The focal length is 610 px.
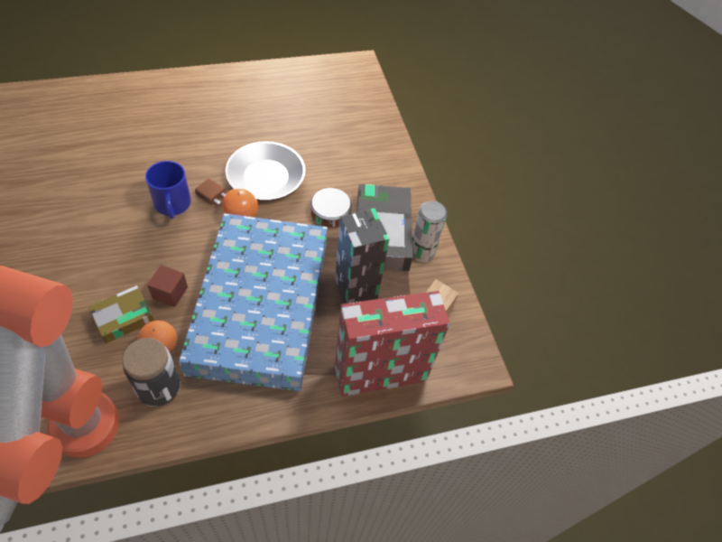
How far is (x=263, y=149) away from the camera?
1.342m

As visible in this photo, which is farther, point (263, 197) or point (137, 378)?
point (263, 197)

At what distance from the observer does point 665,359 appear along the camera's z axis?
2.000 m

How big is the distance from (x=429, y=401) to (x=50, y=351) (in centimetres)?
60.0

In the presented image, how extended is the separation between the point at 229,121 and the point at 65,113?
36.8 centimetres

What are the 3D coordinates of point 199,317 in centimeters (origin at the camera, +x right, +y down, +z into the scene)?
(-27.9, 8.0, 104.5)

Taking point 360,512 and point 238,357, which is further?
point 238,357

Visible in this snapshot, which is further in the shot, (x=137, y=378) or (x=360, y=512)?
(x=137, y=378)

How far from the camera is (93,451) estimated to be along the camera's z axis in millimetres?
945

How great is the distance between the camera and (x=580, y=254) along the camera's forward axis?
7.296ft

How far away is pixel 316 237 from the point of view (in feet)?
3.816

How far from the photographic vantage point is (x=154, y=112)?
1.403 metres

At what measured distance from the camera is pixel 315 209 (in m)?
1.233

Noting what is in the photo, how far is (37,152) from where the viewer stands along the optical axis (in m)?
1.306

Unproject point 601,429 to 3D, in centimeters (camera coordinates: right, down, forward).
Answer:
(18.5, 12.2, 46.6)

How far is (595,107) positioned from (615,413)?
2.547 meters

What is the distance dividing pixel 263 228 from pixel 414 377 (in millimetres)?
404
